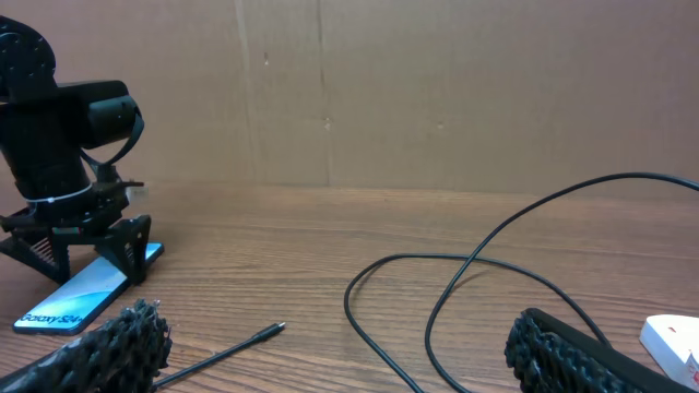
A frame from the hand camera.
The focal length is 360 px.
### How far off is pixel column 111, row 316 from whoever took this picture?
38 centimeters

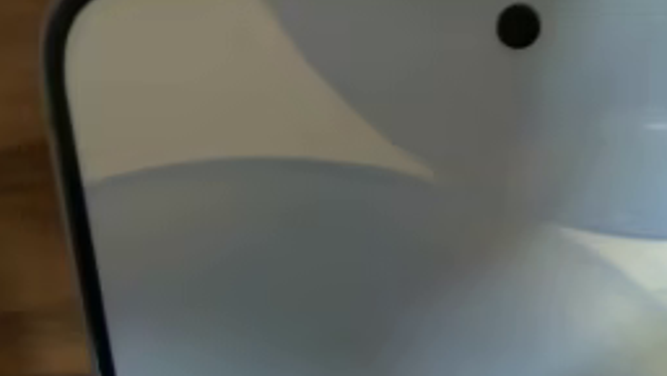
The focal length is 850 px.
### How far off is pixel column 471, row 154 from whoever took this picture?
7 centimeters

